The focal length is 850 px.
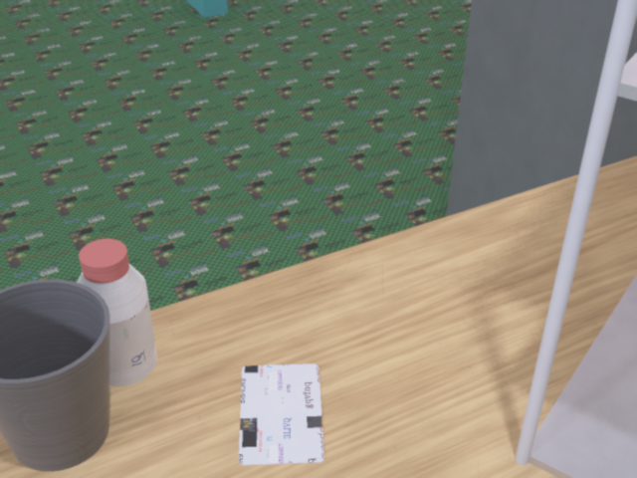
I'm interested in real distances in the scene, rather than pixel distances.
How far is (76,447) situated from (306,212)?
179.7cm

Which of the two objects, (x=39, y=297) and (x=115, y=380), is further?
(x=115, y=380)

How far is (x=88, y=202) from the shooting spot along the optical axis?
91.83 inches

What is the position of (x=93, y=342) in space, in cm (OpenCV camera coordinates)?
(-14.4, 6.6, 53.9)

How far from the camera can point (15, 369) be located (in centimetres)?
54.4

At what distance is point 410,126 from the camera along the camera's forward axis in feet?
8.79

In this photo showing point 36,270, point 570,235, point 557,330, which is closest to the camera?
point 570,235

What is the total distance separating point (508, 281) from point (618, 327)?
0.09 meters

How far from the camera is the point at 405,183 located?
7.932 ft

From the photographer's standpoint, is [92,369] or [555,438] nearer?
[92,369]

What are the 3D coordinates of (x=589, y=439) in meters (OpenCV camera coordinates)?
(0.173, 0.128, 0.541)

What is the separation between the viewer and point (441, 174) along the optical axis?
8.060ft

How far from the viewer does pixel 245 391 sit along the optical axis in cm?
58.0

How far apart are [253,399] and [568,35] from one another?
114.9cm

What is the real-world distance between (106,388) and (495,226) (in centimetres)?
37.1

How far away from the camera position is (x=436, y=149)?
101.12 inches

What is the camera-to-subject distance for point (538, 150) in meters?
1.67
